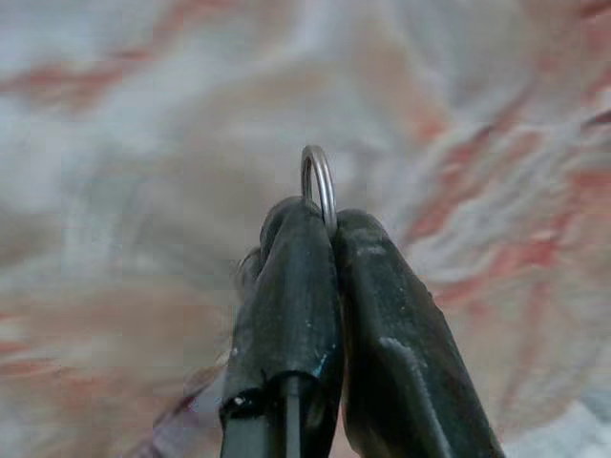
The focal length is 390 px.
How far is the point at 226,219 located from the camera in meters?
0.225

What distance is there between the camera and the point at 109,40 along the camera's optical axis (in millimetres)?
160

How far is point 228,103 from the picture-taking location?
19.0 centimetres

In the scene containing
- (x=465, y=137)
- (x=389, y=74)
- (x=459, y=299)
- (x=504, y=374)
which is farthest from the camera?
(x=504, y=374)

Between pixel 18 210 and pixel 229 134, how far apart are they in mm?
107

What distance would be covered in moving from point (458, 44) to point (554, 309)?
1.157 ft

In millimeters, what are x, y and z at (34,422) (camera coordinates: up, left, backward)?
(-136, 176, -260)

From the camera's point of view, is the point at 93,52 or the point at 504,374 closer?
the point at 93,52

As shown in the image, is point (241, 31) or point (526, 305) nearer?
point (241, 31)

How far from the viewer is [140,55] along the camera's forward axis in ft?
0.547

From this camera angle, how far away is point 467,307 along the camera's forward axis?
361 millimetres

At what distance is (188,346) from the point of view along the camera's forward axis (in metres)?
0.268

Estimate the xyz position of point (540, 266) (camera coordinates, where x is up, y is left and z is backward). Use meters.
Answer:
(-0.044, -0.239, -0.368)

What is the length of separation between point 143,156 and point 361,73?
121mm

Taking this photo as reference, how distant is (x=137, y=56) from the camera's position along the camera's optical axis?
0.546ft

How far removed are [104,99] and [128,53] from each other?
0.023m

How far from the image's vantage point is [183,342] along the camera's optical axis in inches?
10.41

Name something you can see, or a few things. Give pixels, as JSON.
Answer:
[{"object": "metal key ring", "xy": [317, 184]}]
